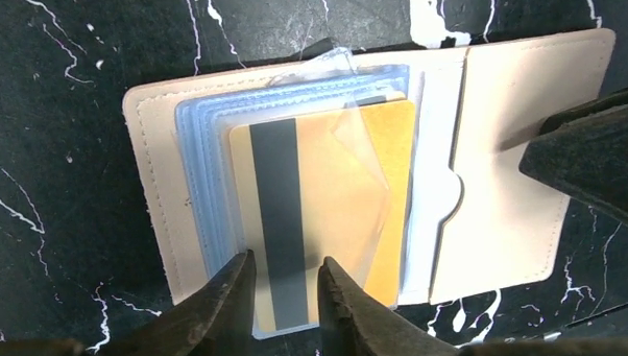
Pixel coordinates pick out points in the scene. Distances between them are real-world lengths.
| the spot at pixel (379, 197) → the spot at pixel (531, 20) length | 7.4 cm |
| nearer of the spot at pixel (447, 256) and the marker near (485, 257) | No marker in view |
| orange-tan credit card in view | Yep |
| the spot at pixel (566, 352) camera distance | 3.4 cm |
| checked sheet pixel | No checked sheet visible |
